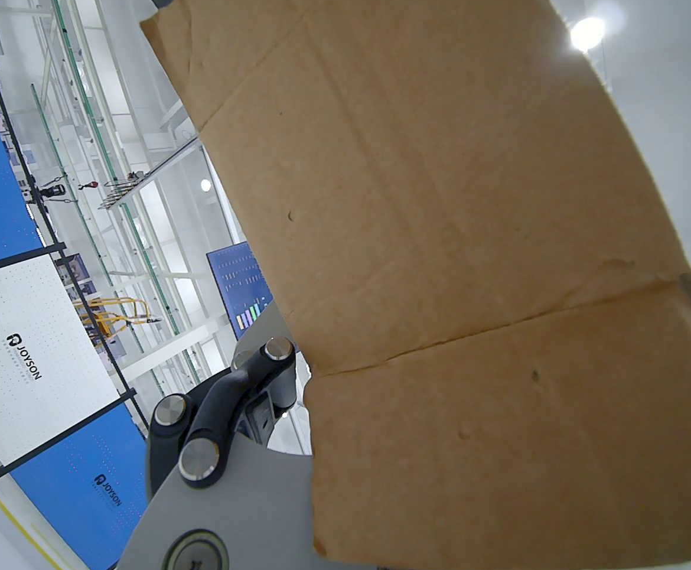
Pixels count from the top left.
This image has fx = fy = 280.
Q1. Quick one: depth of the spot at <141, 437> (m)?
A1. Along the camera's viewing axis, the spot at <141, 437> is 2.40 meters out.

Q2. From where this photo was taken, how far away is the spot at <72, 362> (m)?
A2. From the lens, the spot at <72, 362> is about 1.99 meters away.

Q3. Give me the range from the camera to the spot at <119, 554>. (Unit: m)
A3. From the viewpoint of this photo, the spot at <119, 554> is 2.25 meters away.

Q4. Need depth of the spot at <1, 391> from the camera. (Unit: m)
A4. Measured from the camera, the spot at <1, 391> is 1.64 meters away.

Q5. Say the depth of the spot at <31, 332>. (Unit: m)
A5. Relative to the camera, the spot at <31, 332> sits at a depth of 1.78 meters.

